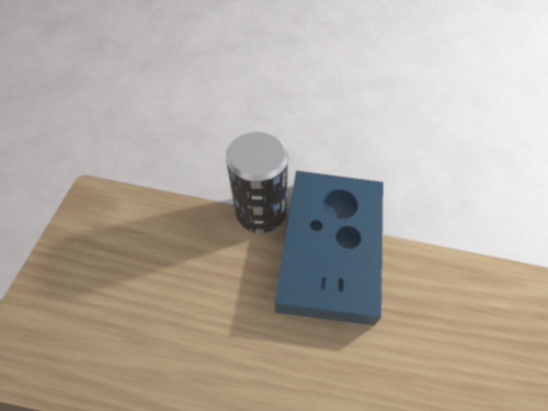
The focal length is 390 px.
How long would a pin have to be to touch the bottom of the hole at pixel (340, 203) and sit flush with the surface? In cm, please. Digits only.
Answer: 1.9
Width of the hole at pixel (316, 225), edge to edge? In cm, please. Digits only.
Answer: 1.6
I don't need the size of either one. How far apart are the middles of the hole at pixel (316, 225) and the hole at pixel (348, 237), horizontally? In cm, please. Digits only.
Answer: 4.1
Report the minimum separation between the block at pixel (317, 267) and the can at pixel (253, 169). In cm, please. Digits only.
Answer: 0.5
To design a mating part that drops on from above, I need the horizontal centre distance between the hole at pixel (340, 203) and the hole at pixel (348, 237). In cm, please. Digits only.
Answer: 4.7
